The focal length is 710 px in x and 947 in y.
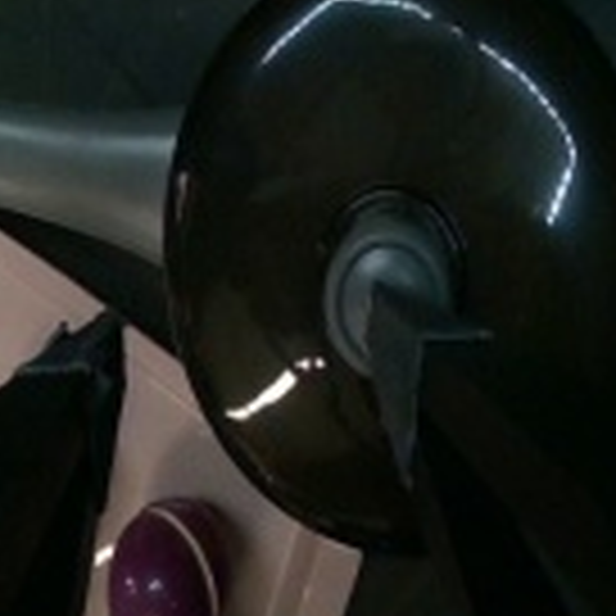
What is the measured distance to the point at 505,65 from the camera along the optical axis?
140mm

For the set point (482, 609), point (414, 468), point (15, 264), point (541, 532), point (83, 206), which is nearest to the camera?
point (541, 532)

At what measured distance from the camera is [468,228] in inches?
5.77

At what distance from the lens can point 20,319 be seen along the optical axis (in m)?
0.234

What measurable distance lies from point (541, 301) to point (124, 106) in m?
0.130

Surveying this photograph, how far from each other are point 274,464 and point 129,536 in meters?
0.075

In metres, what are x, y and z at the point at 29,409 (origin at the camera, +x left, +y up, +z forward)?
(0.040, -0.011, 0.098)

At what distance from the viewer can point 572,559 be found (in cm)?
8.5

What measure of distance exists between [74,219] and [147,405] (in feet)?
0.200

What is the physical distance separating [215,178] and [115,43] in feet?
0.267

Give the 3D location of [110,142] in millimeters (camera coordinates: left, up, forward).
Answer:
(53, 33, 185)

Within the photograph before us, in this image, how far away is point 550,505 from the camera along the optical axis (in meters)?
0.089

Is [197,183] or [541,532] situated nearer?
[541,532]

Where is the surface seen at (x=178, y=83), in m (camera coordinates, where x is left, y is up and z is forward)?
(0.039, 0.051, 0.210)

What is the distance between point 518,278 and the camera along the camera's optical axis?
0.485ft

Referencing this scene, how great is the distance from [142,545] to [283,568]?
5.0cm

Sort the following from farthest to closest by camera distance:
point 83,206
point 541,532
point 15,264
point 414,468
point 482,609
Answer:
point 15,264 → point 83,206 → point 414,468 → point 482,609 → point 541,532

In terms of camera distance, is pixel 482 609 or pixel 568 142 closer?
pixel 482 609

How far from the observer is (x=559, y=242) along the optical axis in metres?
0.146

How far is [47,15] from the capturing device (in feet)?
0.694

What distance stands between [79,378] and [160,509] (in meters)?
0.115

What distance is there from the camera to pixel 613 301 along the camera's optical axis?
14.8 cm

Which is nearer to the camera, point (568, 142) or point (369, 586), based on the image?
point (568, 142)
